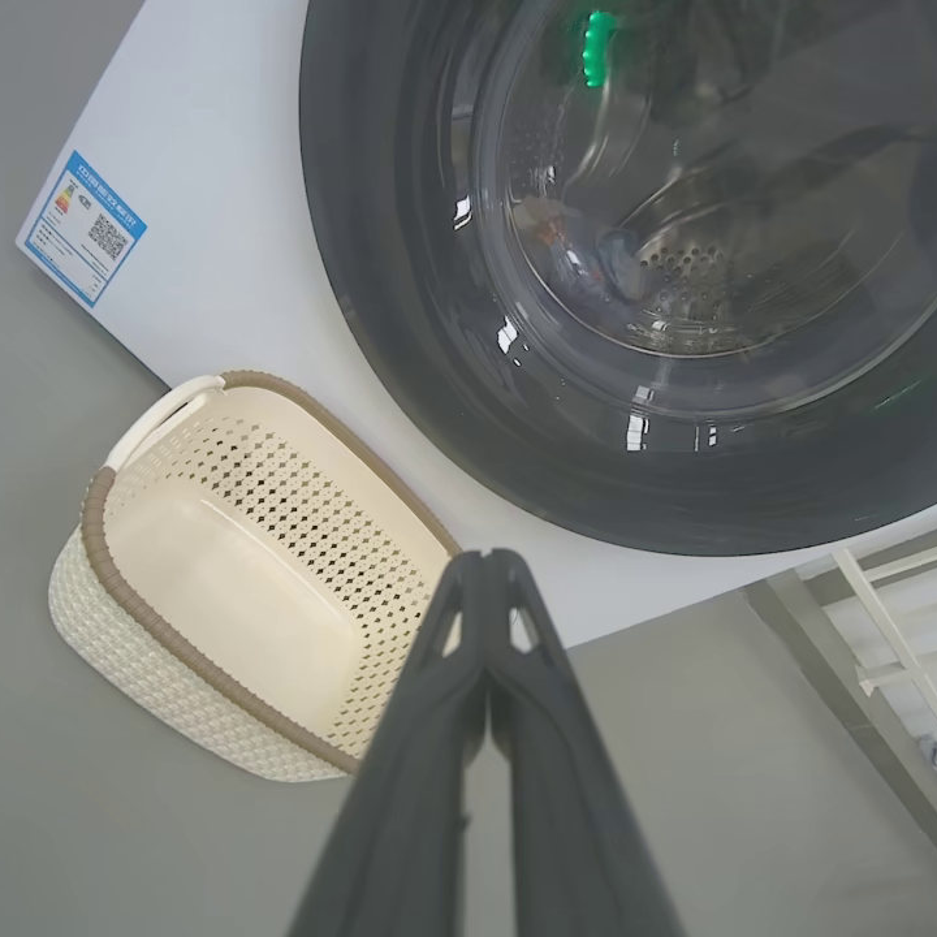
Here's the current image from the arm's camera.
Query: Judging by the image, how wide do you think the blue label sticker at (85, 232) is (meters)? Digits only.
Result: 0.072
